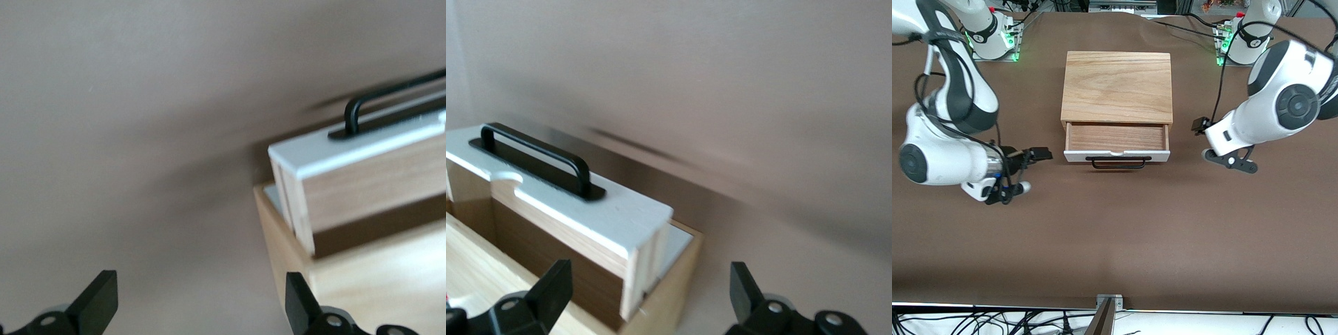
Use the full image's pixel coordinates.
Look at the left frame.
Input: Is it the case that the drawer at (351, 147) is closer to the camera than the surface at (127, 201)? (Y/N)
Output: Y.
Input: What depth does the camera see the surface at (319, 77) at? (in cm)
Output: About 41.5 centimeters.
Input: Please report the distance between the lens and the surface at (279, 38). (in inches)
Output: About 15.3 inches.
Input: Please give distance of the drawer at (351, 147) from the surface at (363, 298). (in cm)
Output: About 15.3 centimeters.
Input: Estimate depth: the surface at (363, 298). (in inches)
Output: About 11.2 inches.
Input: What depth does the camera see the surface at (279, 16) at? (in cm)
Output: About 37.9 centimeters.
